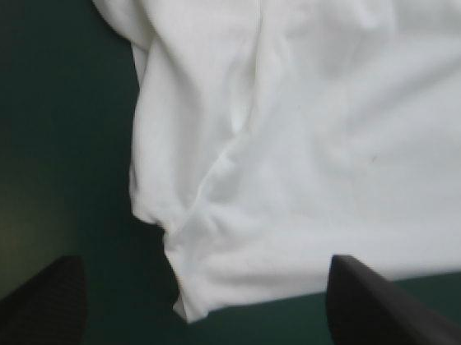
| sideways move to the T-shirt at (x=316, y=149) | Right: 7.2cm. |
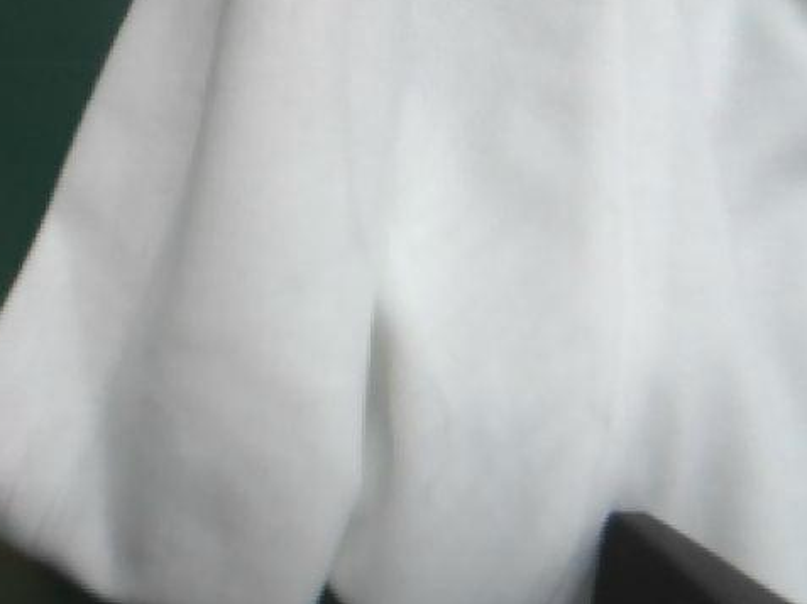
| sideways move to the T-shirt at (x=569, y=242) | Right: 4.1cm. |
